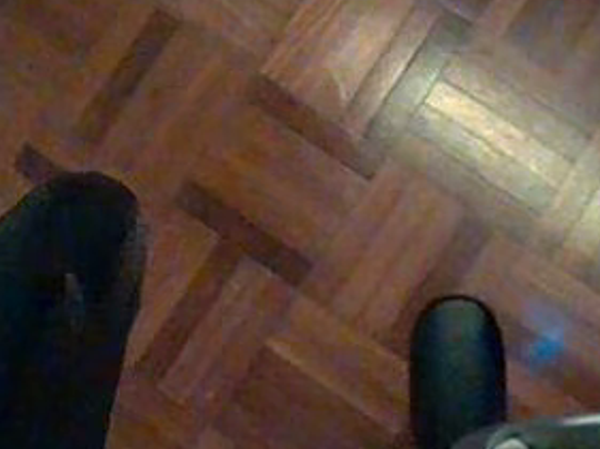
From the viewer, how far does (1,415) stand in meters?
0.066

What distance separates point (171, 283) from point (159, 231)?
4.1cm

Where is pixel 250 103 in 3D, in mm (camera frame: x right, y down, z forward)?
(-38, -95, 675)

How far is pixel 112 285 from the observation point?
87 millimetres

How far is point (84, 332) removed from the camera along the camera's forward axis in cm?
8.0

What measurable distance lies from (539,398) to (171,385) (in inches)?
10.91

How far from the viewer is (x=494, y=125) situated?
2.135 feet

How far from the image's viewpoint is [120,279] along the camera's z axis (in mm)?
92

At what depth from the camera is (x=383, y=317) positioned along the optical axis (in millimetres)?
657

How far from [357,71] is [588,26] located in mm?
181

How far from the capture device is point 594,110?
0.641 m

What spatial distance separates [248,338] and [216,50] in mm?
225

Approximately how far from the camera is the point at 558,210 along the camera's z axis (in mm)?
643

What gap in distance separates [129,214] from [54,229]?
16mm

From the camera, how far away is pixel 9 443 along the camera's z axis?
6.7 centimetres

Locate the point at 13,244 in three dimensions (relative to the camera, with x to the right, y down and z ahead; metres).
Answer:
(-0.025, 0.002, 0.079)

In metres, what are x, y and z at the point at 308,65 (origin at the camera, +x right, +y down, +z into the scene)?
(0.007, -0.125, 0.670)

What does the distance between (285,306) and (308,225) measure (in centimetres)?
6.4
